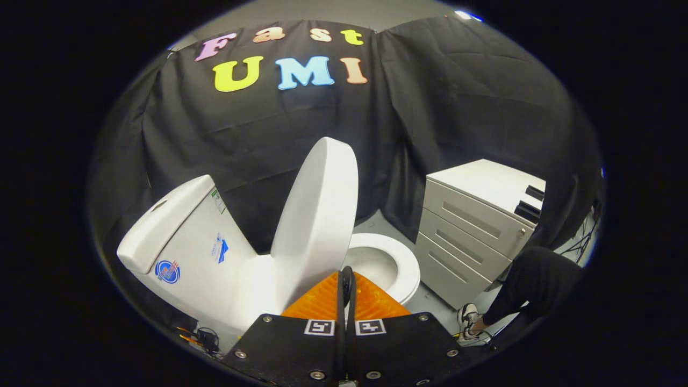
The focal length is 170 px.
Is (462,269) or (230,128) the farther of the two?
(230,128)

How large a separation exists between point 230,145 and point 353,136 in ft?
2.749

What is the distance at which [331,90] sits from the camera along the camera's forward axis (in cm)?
96.2

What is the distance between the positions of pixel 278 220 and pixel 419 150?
1140mm

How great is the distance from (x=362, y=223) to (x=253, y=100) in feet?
4.515

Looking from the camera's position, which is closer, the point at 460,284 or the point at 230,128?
the point at 460,284

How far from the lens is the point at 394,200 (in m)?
1.528

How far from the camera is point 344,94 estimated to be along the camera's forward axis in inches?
40.05

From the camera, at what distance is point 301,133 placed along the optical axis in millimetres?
995

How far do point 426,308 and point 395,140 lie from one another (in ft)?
4.328

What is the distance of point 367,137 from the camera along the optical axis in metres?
1.252

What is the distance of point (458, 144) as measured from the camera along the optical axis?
861 millimetres

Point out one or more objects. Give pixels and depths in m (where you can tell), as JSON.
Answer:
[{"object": "seat ring", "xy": [406, 263]}, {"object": "tank", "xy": [177, 236]}, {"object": "white toilet lid", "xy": [317, 214]}, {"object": "drawer cabinet", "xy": [473, 226], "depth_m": 0.397}, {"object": "grey floor", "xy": [430, 301], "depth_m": 0.604}]

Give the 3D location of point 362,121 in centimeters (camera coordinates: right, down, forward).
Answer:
(9.7, -63.0, 116.9)

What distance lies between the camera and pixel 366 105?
1129mm

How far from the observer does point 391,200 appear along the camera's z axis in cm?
153.6

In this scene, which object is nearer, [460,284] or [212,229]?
[212,229]

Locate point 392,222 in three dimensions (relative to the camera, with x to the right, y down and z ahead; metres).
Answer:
(0.377, 0.263, 1.448)
